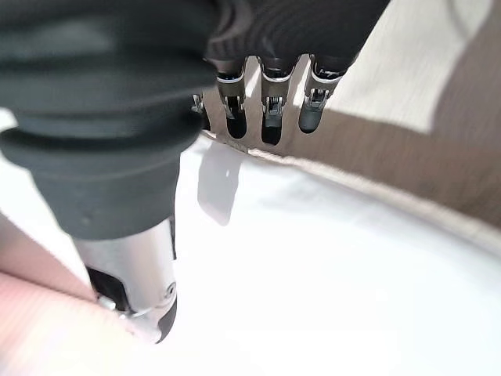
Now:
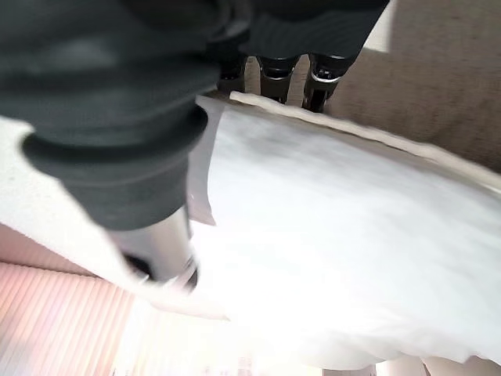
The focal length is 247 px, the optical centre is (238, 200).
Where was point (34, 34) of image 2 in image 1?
on the gripper
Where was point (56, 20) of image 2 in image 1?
on the gripper
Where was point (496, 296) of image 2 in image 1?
out of view
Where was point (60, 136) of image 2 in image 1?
on the gripper
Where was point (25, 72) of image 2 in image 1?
on the gripper
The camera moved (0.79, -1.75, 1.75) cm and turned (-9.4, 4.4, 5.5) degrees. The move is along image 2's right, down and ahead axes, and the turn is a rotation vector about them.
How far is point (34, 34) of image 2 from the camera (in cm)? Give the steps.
Match in image 1: it moves with the camera, so can't triangulate
Estimated depth ≈ 4.2 cm
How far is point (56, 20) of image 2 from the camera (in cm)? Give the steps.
Match in image 1: it moves with the camera, so can't triangulate
Estimated depth ≈ 4.1 cm
